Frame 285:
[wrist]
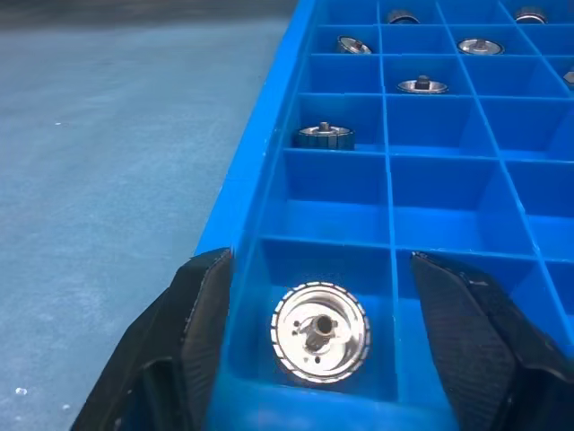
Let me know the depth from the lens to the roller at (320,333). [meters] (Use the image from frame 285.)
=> Maybe 0.117 m.
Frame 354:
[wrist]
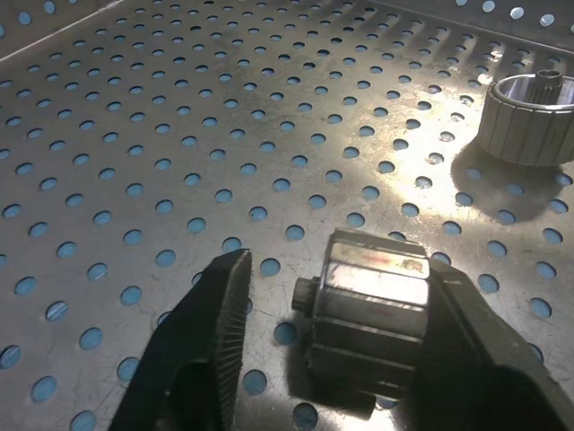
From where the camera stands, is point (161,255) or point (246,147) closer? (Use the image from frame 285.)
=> I'd say point (246,147).
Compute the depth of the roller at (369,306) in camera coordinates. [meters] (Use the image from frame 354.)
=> It's 0.081 m away.
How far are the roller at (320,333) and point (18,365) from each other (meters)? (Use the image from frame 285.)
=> Somewhere around 0.128 m.
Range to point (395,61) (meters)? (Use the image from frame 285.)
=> Maybe 0.242 m.
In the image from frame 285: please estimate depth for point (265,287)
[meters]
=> Around 0.150 m.
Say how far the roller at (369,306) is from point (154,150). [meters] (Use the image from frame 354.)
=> Roughly 0.113 m.
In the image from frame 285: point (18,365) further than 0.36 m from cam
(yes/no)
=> no
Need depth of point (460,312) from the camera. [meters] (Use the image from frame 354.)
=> Roughly 0.077 m from the viewpoint.
